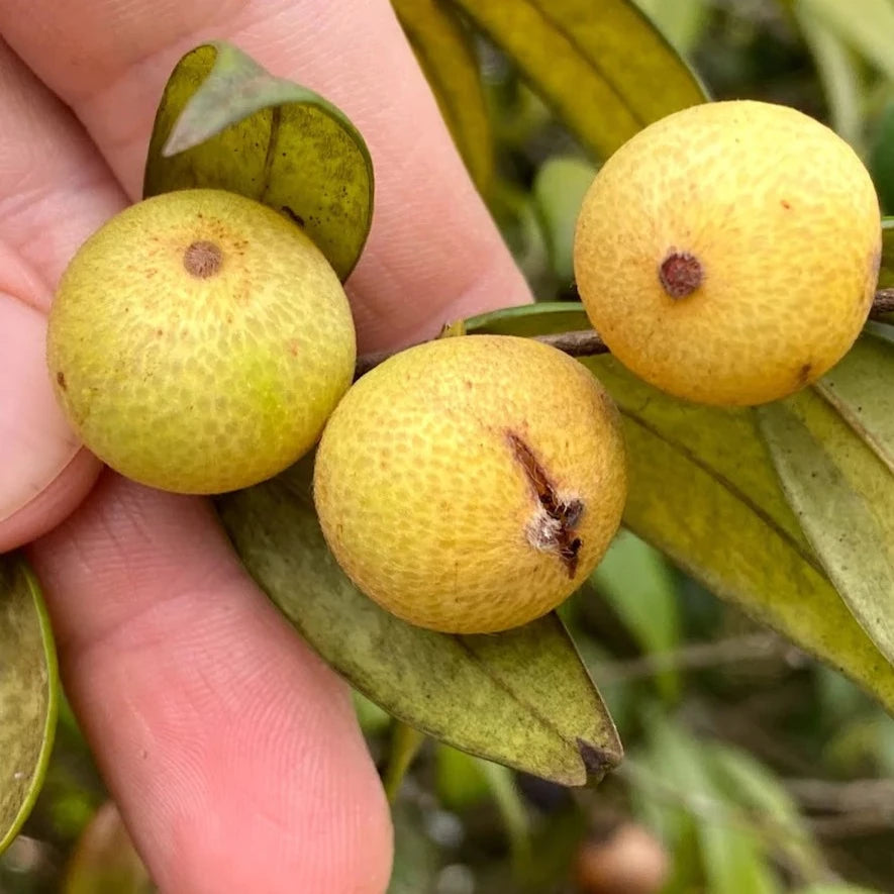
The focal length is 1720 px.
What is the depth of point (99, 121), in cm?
17.7
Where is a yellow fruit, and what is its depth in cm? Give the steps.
Position in the image: (472, 481)
Endpoints: (326, 538), (617, 420)
Span in pixels = √((617 − 326)² + (538 − 420)²) = 314 px
True span ≈ 2.2 cm
Depth = focal length × true span ÷ span in pixels = 1720 × 2.2 ÷ 314 = 12.1 cm
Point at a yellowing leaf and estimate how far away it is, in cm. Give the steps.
Position in the image: (263, 147)
Endpoints: (166, 87), (372, 214)
Span in pixels = √((372 − 166)² + (214 − 87)²) = 242 px
True span ≈ 1.8 cm
Depth = focal length × true span ÷ span in pixels = 1720 × 1.8 ÷ 242 = 12.8 cm
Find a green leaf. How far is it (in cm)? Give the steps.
Position in the image: (421, 664)
Endpoints: (218, 506), (609, 767)
Span in pixels = √((609 − 218)² + (767 − 506)²) = 470 px
True span ≈ 3.7 cm
Depth = focal length × true span ÷ span in pixels = 1720 × 3.7 ÷ 470 = 13.5 cm
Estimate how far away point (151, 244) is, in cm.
12.6
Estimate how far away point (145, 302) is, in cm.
12.4
